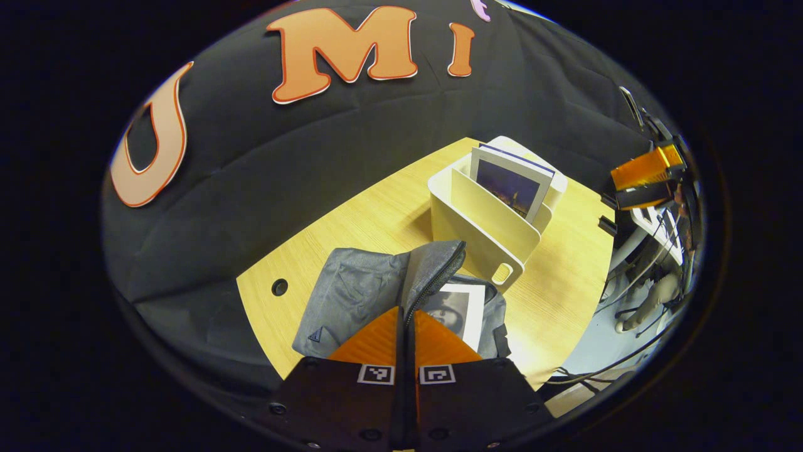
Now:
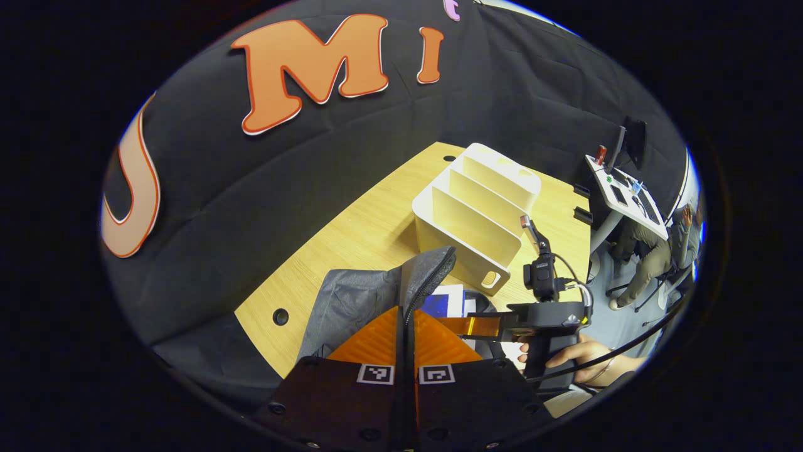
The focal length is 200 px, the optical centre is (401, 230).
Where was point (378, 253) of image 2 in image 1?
[390, 235]
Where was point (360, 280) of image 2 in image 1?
[366, 262]
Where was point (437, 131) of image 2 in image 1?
[467, 126]
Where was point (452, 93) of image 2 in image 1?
[484, 90]
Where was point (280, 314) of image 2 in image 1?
[279, 284]
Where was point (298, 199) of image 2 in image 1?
[319, 172]
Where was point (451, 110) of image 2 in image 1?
[483, 106]
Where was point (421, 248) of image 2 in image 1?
[434, 235]
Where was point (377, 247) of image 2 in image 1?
[390, 229]
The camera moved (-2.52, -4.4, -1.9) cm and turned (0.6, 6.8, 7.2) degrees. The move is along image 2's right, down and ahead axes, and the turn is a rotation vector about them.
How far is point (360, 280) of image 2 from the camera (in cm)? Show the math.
Same point in image 1: (366, 262)
Lens distortion: too large to triangulate
Depth ≈ 44.5 cm
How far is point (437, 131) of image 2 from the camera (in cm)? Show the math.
Same point in image 1: (467, 126)
Lens distortion: too large to triangulate
Depth ≈ 81.3 cm
